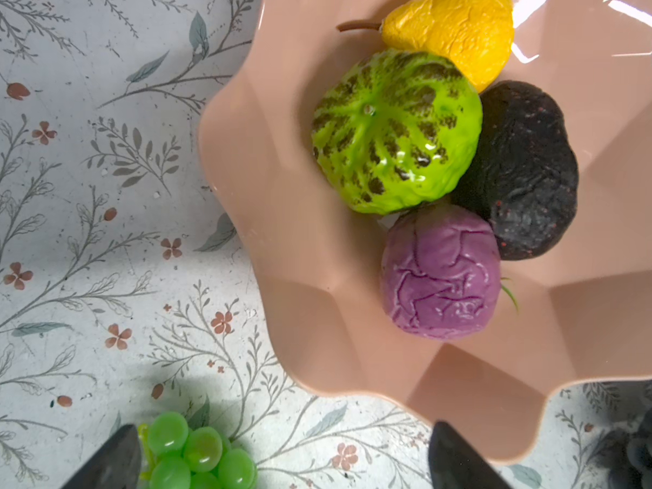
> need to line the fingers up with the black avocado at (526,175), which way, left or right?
Right.
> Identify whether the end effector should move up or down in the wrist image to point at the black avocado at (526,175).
Up.
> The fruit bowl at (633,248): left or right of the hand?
Right.
